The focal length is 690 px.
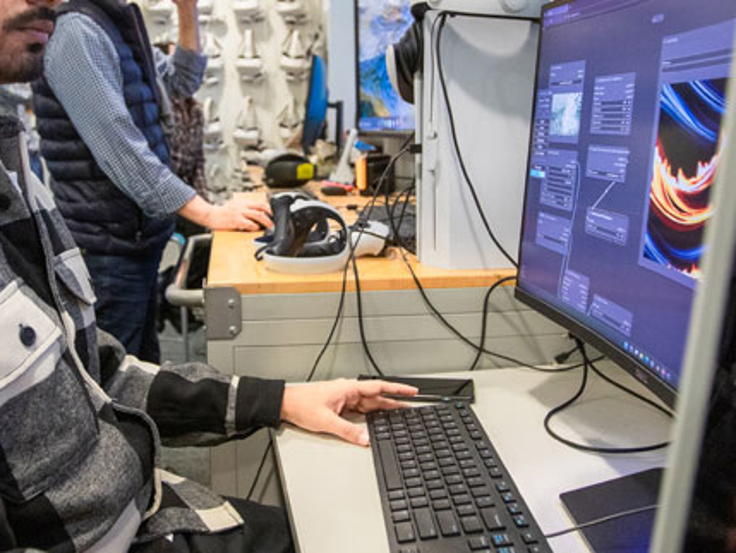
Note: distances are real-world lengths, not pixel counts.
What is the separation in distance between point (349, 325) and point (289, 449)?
29cm

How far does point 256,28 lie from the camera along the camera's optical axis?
15.8 ft

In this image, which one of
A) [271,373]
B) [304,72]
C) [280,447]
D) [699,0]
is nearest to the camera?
[699,0]

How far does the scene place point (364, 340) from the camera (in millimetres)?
1118

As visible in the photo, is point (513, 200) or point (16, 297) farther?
point (513, 200)

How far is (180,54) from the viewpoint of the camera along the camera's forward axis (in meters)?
2.22

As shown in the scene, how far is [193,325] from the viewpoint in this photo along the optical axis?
288 centimetres

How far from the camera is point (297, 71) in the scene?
4.78 metres

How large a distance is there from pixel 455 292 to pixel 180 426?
1.56ft

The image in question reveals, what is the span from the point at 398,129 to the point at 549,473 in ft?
4.47

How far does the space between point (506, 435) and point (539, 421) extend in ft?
0.21

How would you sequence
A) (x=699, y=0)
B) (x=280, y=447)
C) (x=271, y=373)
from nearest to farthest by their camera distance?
(x=699, y=0) → (x=280, y=447) → (x=271, y=373)

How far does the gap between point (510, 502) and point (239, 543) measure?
362mm

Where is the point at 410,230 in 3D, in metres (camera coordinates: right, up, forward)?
(0.08, 0.10, 1.45)

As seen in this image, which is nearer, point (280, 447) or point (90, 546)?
point (90, 546)

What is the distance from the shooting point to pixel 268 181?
8.05ft

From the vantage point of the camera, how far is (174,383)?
3.10 feet

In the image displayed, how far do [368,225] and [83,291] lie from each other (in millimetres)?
622

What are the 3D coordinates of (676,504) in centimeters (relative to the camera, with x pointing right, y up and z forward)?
(10, -8, 26)

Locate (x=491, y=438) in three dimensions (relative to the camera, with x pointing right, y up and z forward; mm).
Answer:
(144, -193, 882)

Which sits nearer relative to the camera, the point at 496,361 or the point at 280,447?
the point at 280,447

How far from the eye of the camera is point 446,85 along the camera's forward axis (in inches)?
44.0

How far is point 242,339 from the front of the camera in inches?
42.7
